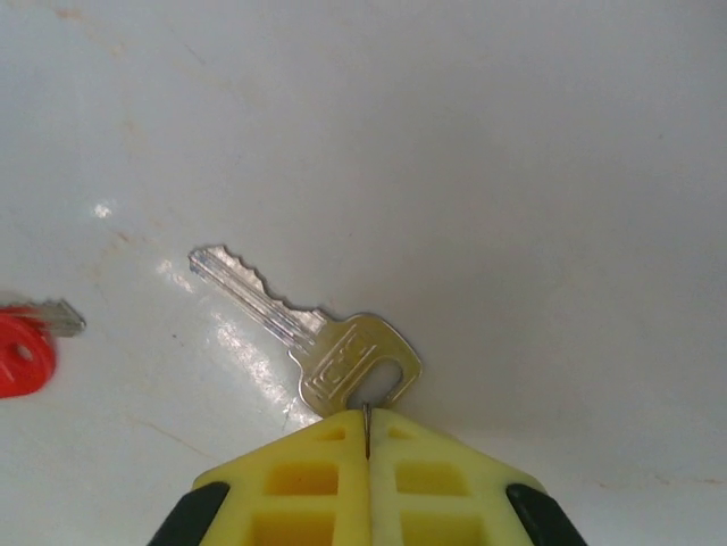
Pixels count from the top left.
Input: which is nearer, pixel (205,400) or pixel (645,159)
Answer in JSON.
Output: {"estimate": "pixel (645,159)"}
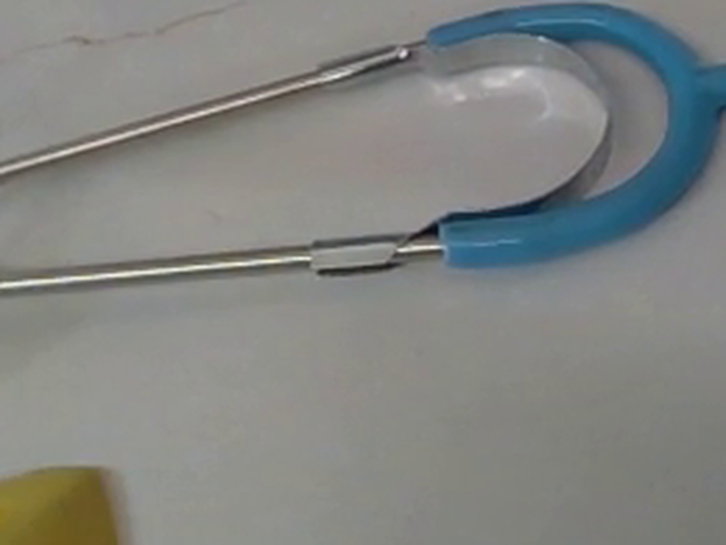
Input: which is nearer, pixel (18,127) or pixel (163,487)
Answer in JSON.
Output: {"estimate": "pixel (163,487)"}
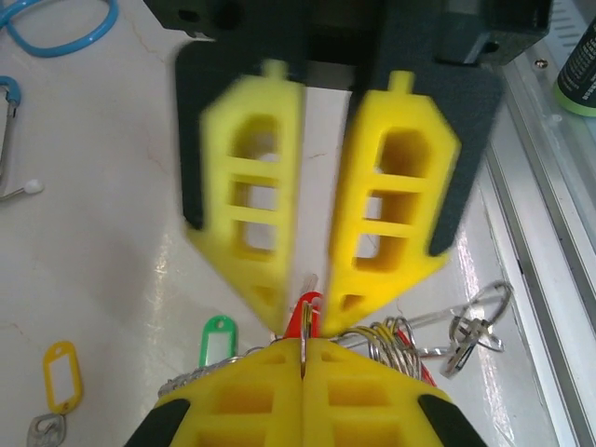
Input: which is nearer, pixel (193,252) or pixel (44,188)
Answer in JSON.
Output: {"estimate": "pixel (193,252)"}
